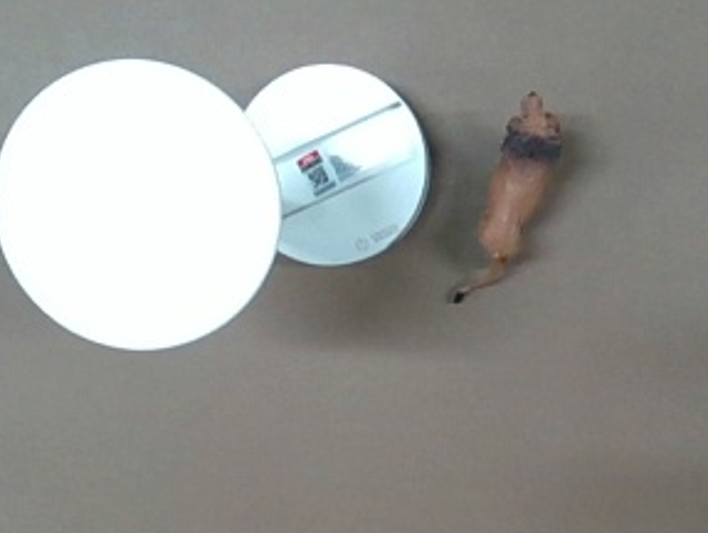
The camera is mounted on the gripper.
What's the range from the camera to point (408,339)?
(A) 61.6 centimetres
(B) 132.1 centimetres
(A) 61.6 centimetres
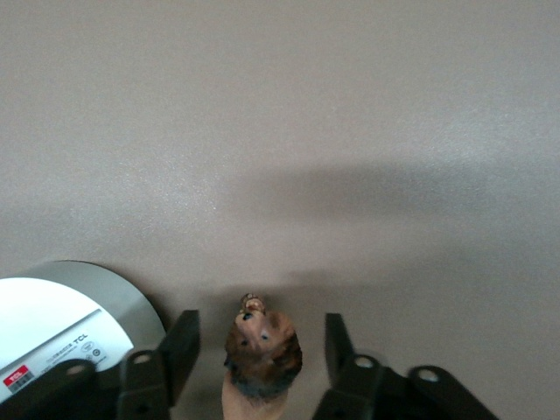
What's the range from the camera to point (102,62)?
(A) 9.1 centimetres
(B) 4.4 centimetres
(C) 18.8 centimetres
(C) 18.8 centimetres
